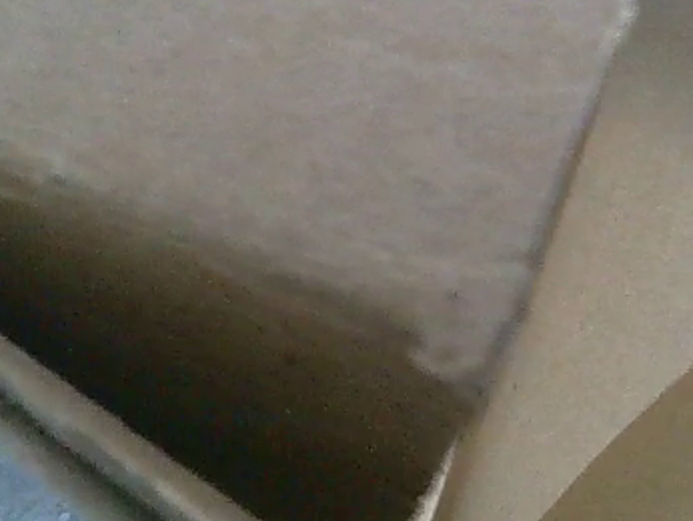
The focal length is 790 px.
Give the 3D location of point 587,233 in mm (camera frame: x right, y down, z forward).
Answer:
(73, -8, 238)

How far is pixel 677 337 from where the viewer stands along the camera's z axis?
22.5cm

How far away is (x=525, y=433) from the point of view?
0.21 m

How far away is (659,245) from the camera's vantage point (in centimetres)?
24.0

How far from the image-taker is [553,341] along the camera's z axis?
220 mm

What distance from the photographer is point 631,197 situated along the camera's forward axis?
24.6 cm

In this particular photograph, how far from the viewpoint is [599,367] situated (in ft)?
0.71

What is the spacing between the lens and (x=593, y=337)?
0.22 metres

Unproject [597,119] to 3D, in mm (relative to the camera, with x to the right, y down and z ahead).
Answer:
(83, -46, 260)

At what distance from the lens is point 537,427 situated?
0.681 ft

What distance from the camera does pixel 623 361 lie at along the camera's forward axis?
0.22m

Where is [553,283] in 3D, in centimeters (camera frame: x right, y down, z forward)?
(6.0, 0.7, 22.9)
